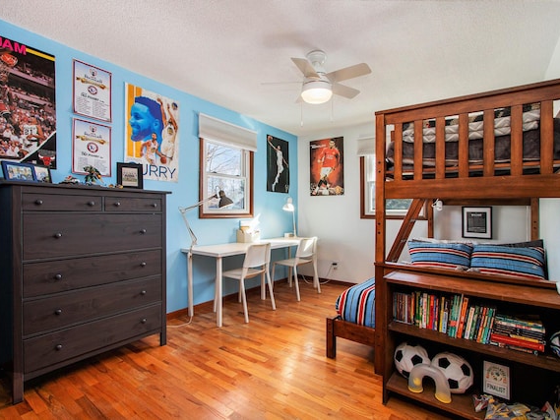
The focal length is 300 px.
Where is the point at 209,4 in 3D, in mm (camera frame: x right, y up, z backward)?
(-441, 1286, -1858)

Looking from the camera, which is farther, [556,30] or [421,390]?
[556,30]

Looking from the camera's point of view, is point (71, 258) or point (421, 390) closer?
point (421, 390)

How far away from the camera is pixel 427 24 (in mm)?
2013

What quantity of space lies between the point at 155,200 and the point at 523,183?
2.51 metres

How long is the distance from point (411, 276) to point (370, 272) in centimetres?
265

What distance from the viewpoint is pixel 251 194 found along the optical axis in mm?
4177

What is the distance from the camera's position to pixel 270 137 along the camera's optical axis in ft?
14.8

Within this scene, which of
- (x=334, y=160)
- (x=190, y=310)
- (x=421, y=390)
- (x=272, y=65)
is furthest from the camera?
(x=334, y=160)

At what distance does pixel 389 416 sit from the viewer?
1637 millimetres

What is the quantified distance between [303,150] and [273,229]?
1502mm

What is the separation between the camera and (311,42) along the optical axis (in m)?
2.25

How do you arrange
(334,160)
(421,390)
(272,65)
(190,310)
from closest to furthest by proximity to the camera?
(421,390) → (272,65) → (190,310) → (334,160)

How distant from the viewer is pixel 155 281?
2518mm

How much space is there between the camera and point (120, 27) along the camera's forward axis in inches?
83.5

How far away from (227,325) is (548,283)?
2568 millimetres

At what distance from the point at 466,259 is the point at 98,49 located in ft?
11.9

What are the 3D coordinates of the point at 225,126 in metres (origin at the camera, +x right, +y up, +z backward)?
(-0.68, 1.05, -3.73)

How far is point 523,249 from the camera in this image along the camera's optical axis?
2.35 meters

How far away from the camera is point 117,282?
2.27 meters

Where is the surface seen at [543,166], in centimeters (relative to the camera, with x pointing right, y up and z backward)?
(134, 22, -146)

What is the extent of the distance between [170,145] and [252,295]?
2201 millimetres

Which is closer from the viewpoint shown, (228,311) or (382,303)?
(382,303)
